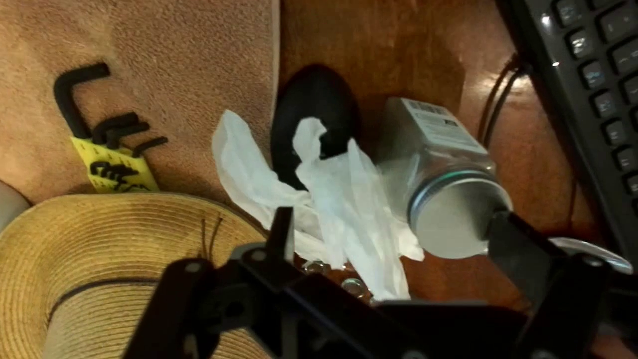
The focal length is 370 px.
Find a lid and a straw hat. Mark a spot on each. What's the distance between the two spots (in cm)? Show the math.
Lid: pixel (457, 200), depth ≈ 15.3 cm
Straw hat: pixel (105, 240), depth ≈ 28.6 cm
Difference in the image plane ≈ 22.9 cm
Depth difference = 28.6 − 15.3 = 13.3 cm
Total distance = √(difference in the image plane² + depth difference²) = √(22.9² + 13.3²) = 26.5 cm
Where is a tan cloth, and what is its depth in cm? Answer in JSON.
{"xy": [189, 50], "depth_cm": 24.6}
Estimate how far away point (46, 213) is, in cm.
28.6
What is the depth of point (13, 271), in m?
0.31
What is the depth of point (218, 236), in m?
0.29
